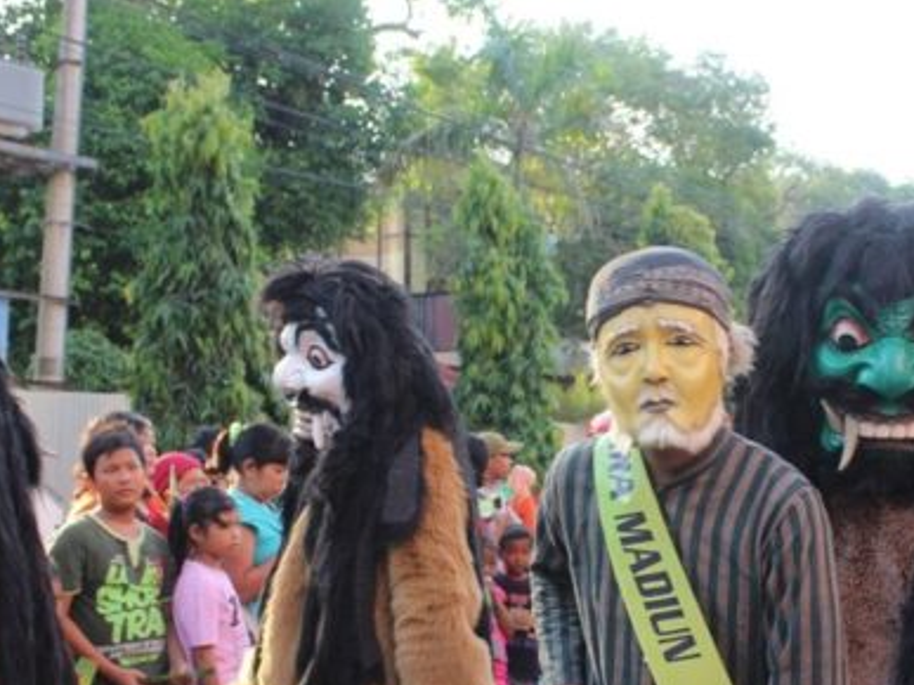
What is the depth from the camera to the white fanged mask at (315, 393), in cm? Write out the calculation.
Opposite edges: (307, 323), (318, 450)
True size across the line of sight ≈ 35.8 cm
Apparent size = √((318 − 307)² + (450 − 323)²) = 127 px
Focal length ≈ 1570 px
Distance from the camera = focal length × true size ÷ apparent size = 1570 × 35.8 ÷ 127 = 442.6 cm
